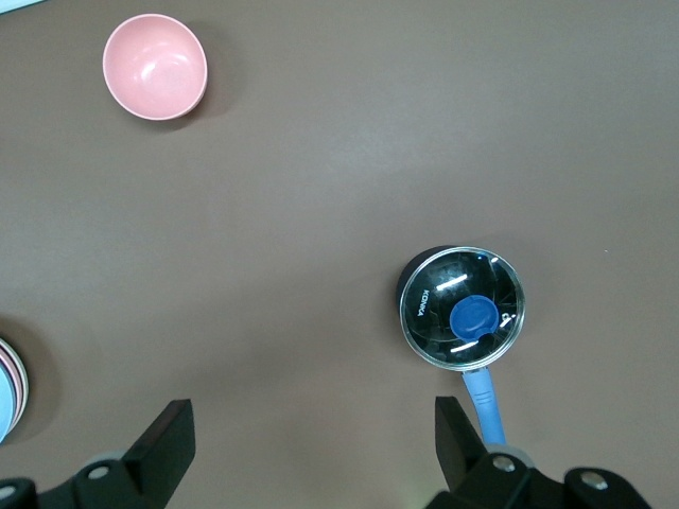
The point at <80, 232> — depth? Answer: 621 millimeters
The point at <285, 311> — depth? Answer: 641 millimeters
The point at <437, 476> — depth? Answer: 683 millimeters
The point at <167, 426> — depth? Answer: 128 millimeters
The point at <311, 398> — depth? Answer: 660 millimeters
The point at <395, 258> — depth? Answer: 635 millimeters
